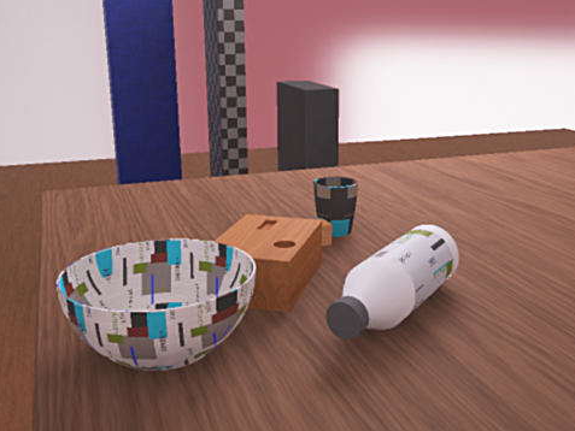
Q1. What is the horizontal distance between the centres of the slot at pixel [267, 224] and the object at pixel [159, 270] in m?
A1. 0.17

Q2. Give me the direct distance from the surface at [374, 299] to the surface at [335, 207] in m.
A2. 0.25

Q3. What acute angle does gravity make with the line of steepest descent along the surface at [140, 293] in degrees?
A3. 35

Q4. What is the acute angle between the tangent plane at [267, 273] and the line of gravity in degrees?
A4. 0

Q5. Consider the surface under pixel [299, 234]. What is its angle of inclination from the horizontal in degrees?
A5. 0

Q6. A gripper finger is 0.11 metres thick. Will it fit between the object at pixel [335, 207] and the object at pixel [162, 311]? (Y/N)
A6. Y

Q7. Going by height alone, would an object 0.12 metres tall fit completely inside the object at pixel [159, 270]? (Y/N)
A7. N

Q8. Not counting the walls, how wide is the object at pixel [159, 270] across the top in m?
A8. 0.14

